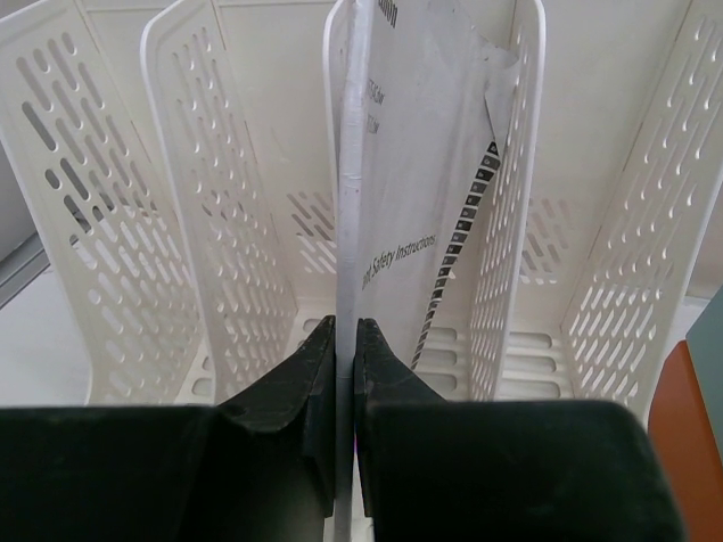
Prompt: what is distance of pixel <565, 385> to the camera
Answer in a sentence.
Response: In this image, the depth of pixel <565, 385> is roughly 0.342 meters.

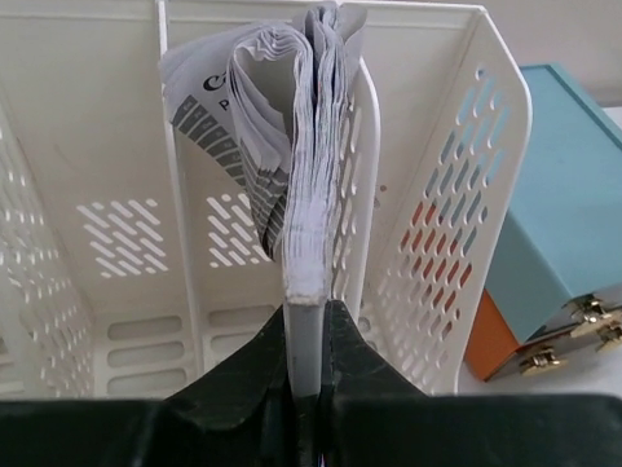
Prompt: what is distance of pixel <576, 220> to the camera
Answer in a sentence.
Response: In this image, the depth of pixel <576, 220> is roughly 0.356 meters.

